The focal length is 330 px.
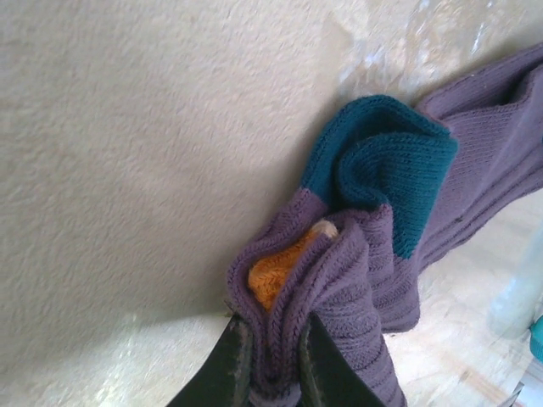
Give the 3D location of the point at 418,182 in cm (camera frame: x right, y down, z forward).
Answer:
(4.4, -0.5, 9.6)

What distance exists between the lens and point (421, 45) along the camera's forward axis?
107mm

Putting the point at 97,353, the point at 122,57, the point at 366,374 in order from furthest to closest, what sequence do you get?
the point at 366,374
the point at 97,353
the point at 122,57

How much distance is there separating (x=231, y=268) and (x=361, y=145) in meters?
0.050

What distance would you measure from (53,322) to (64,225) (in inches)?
0.94

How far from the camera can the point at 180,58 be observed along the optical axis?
6.8 centimetres

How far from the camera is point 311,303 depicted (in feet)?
0.253

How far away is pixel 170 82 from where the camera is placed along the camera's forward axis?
6.9 centimetres

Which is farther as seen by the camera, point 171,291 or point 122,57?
point 171,291

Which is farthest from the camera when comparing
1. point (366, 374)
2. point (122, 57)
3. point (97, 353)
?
point (366, 374)

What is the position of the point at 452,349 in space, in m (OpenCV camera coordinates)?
(0.145, 0.116, 0.257)

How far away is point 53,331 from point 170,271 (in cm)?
2.8

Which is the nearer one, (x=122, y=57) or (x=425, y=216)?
(x=122, y=57)

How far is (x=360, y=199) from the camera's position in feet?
0.309

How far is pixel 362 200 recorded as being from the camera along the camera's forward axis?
9.4 cm

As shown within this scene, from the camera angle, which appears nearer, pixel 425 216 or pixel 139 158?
pixel 139 158

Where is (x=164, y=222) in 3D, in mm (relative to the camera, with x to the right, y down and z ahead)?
(-25, 5, 80)

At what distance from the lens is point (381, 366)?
10.6 centimetres

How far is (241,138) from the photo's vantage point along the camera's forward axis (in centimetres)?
8.3

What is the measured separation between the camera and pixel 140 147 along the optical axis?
2.75 inches

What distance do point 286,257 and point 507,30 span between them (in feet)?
0.436

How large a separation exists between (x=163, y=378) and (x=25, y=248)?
0.189 feet

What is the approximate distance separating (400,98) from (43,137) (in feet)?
0.337
